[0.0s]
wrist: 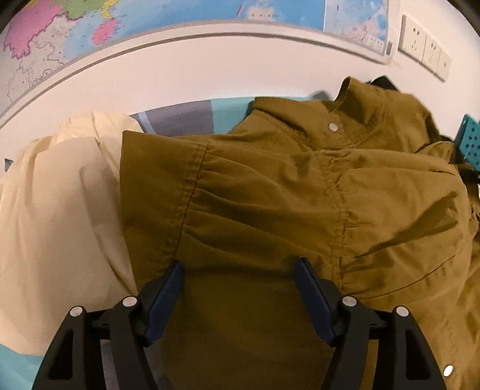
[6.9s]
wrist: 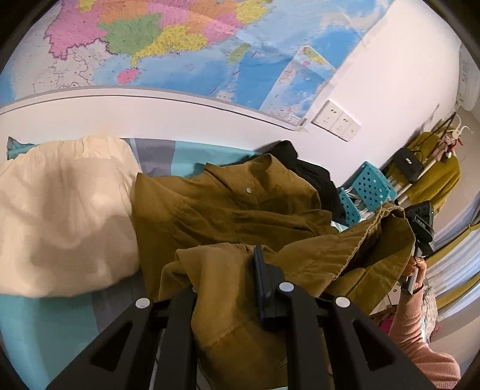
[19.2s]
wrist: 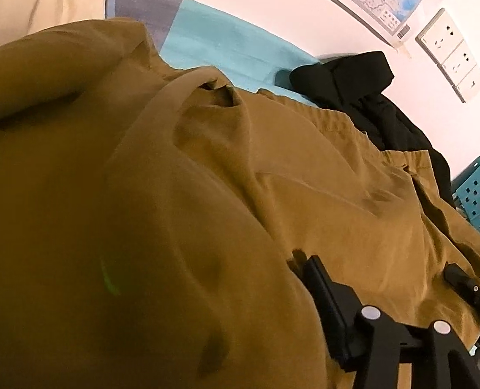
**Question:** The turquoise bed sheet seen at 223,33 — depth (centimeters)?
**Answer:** 28.2

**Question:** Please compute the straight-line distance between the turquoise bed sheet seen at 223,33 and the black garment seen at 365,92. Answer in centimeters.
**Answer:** 20.0

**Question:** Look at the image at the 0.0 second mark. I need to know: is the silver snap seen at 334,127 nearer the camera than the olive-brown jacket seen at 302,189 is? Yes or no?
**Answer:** no

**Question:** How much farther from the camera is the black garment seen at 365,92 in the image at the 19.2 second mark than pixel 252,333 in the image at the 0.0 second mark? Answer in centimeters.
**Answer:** 19.0

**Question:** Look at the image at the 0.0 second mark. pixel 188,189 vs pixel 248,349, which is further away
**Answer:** pixel 188,189

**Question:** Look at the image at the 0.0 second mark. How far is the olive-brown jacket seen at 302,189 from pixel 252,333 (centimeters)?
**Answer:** 10.7

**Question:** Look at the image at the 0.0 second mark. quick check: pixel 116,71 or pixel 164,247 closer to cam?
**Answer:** pixel 164,247

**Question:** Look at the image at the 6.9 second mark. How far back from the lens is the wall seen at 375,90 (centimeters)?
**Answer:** 39.4

